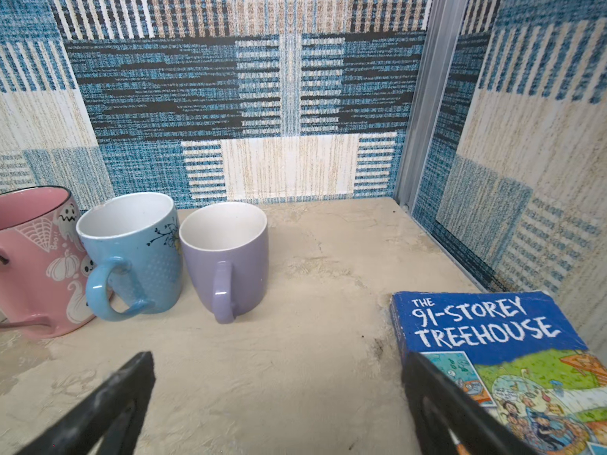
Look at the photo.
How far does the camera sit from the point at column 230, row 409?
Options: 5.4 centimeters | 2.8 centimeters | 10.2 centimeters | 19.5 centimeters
19.5 centimeters
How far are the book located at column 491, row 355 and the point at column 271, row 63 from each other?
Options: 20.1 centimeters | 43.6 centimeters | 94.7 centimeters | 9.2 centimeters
43.6 centimeters
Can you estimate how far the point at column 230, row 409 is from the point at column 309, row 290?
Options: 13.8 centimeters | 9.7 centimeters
13.8 centimeters
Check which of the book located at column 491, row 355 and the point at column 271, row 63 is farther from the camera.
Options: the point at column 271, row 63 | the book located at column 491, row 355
the point at column 271, row 63
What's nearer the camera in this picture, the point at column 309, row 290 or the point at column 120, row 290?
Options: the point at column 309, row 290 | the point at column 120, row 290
the point at column 120, row 290
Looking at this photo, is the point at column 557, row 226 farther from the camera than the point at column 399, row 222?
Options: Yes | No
No
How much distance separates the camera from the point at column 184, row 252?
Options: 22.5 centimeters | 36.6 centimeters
22.5 centimeters
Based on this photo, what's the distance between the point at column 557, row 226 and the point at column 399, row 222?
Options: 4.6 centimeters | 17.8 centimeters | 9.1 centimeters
17.8 centimeters
